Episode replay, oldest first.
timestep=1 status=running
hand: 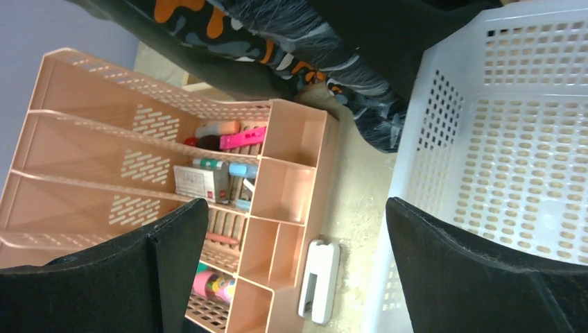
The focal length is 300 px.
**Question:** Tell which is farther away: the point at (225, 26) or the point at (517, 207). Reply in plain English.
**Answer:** The more distant is the point at (517, 207).

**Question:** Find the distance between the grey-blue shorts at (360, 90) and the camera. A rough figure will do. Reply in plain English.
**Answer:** The depth is 28 cm.

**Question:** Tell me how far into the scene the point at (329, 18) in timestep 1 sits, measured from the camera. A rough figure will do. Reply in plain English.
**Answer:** Its depth is about 17 cm.

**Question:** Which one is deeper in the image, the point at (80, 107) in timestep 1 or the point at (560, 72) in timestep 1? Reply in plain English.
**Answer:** That's the point at (80, 107) in timestep 1.

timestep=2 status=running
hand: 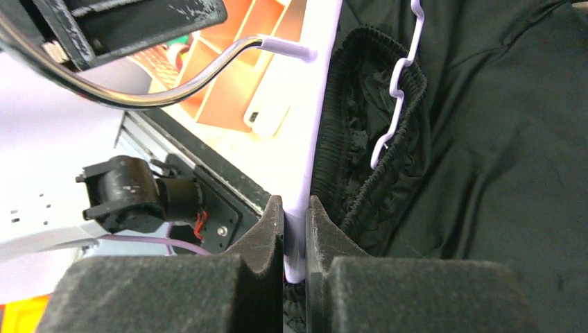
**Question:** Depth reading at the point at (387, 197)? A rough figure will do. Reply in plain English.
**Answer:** Around 27 cm.

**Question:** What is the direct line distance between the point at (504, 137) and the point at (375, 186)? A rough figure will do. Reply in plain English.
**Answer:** I'd say 11 cm.

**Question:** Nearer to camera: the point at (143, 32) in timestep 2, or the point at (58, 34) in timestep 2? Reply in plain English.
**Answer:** Going with the point at (58, 34) in timestep 2.

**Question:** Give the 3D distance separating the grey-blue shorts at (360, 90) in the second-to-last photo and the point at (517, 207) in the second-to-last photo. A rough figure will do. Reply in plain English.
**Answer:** My estimate is 21 cm.

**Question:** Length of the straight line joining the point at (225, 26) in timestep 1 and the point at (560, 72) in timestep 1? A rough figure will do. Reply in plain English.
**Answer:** It comes to 32 cm.

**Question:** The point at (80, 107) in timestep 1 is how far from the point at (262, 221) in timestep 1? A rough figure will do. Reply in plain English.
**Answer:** Straight line: 31 cm.

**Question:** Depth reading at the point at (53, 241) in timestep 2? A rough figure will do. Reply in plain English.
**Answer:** About 33 cm.

